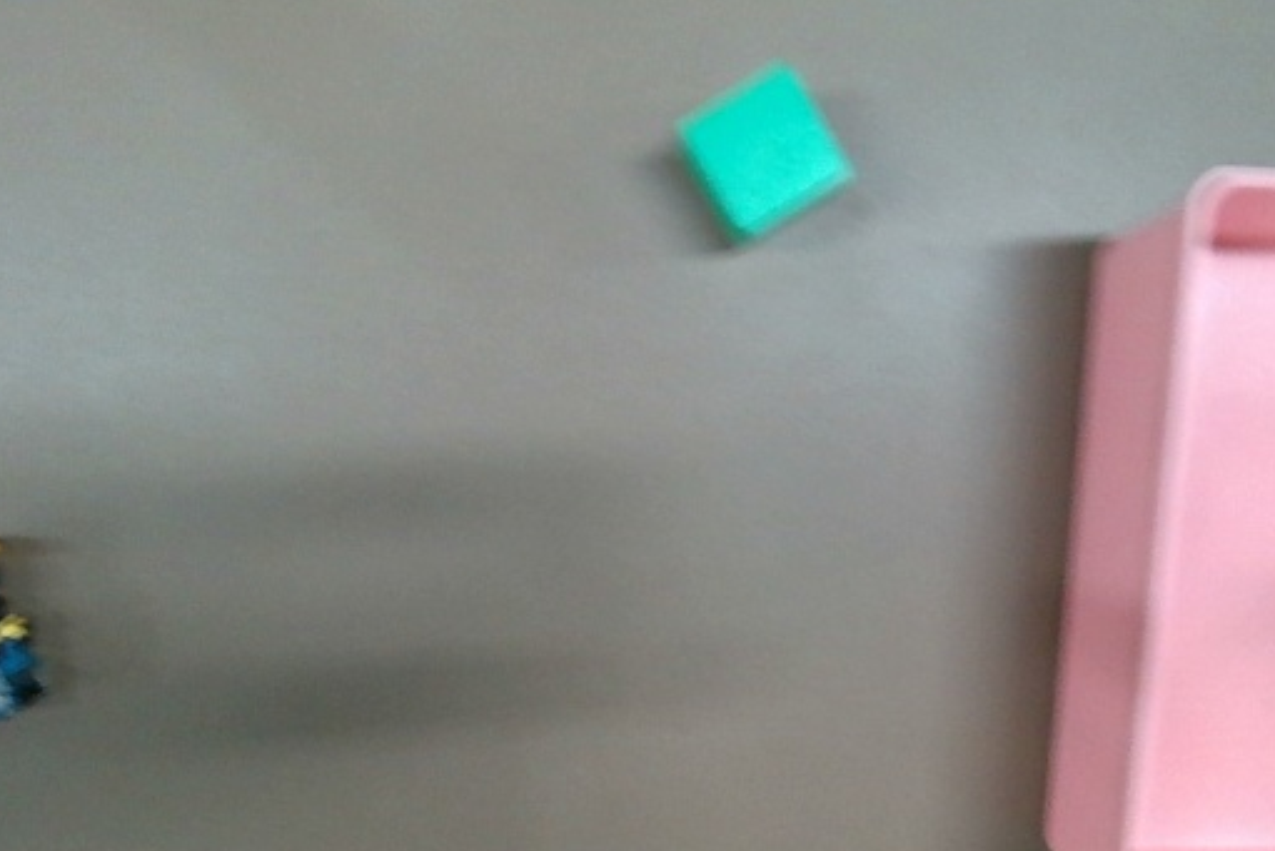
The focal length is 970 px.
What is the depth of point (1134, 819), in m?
0.38
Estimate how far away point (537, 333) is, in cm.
42.9
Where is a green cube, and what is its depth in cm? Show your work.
Pixel: (762, 150)
Endpoints: (727, 93), (798, 213)
Size in pixels = √((798 − 727)² + (213 − 93)²) = 139 px
Physical size ≈ 5.2 cm
Distance = focal length × physical size ÷ size in pixels = 970 × 5.2 ÷ 139 = 36.3 cm
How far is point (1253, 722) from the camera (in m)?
0.48
